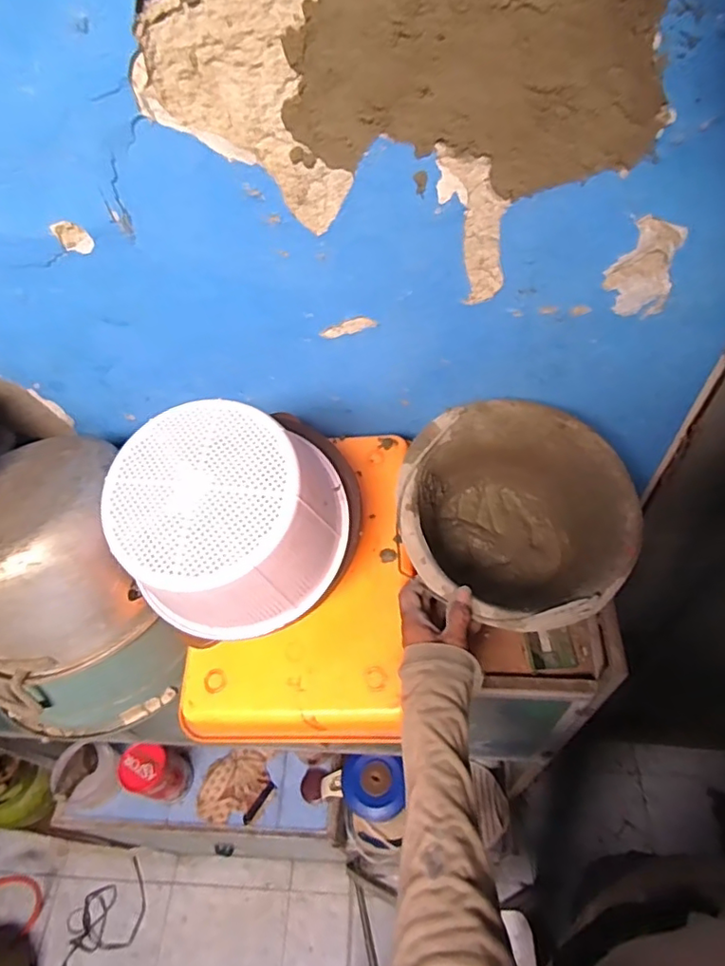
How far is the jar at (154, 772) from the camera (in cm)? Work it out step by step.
Endpoints: (116, 772), (192, 772)
Actual size: about 16.5 cm
Size in the image = 192 - 116 = 76 px
Focal length: about 570 px
Distance from the camera = focal length * actual size / size in the image = 570 * 16.5 / 76 = 123.8 cm
